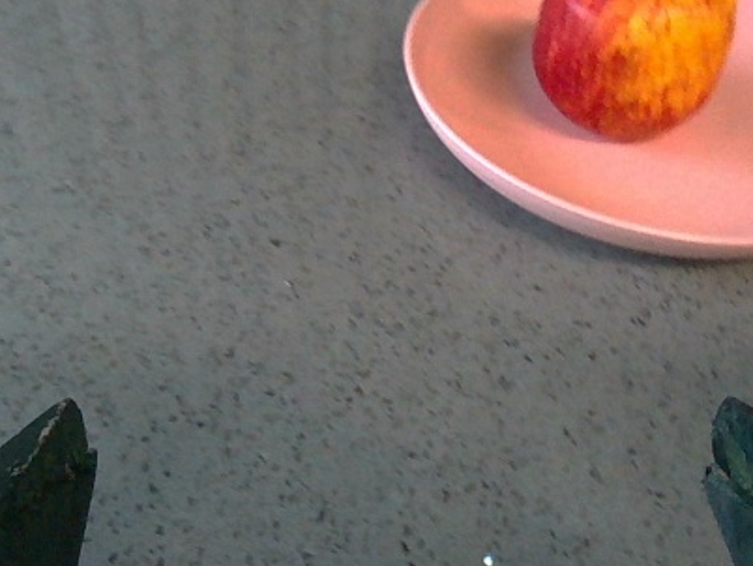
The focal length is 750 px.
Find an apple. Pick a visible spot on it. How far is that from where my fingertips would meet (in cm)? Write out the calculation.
Where the fingertips would meet: at (383, 410), depth ≈ 10.2 cm
Apple: at (637, 12), depth ≈ 25.1 cm
Forward = object depth − fingertip depth = 25.1 − 10.2 = 14.9 cm
Right of the fingertips ≈ 9.9 cm
Down from the fingertips ≈ -10.3 cm
Straight-line distance = √(forward² + right² + down²) = √(14.9² + 9.9² + (-10.3)²) = 20.6 cm
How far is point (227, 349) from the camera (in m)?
0.236
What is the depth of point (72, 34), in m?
0.361
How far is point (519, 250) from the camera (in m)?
0.263
